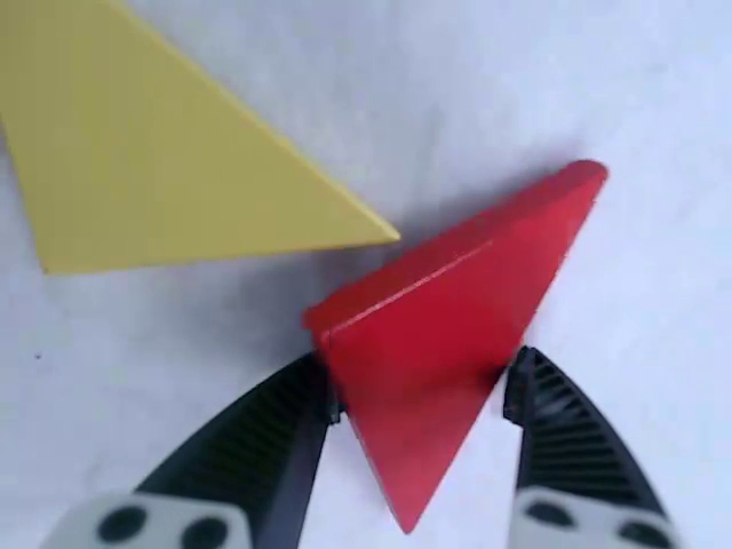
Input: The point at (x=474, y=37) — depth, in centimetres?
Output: 10.1 centimetres.
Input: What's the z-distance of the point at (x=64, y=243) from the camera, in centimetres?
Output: 10.5 centimetres.
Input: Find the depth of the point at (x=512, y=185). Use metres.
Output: 0.113 metres.
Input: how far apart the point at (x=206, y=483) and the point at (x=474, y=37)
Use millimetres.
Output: 94 millimetres.
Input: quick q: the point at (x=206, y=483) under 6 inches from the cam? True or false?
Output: True.
